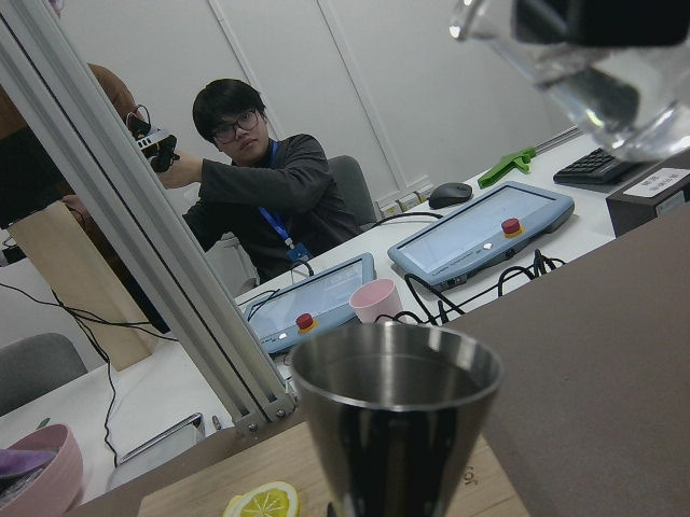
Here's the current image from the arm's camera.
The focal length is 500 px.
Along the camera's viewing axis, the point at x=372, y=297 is 763 millimeters out.
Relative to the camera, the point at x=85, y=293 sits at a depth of 1093 millimeters.
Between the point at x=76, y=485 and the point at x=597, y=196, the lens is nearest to the point at x=76, y=485.
